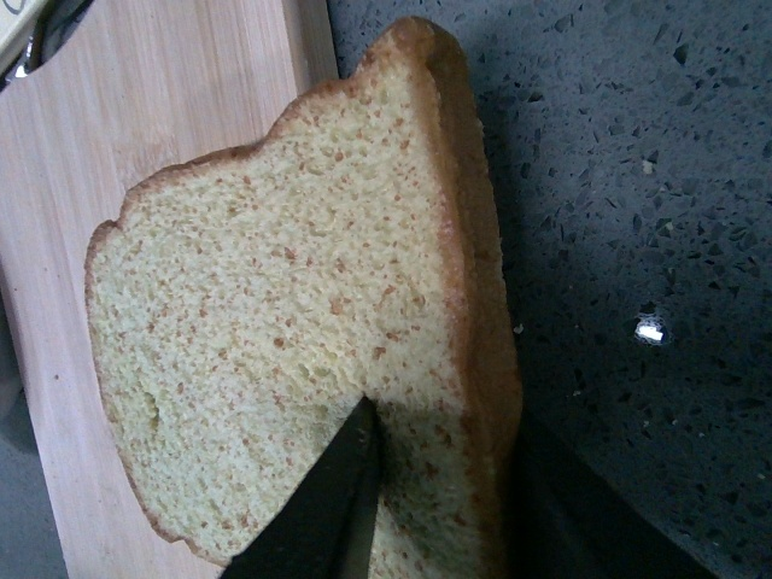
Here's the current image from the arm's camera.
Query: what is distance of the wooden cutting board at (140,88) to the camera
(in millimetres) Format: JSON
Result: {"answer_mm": 151}
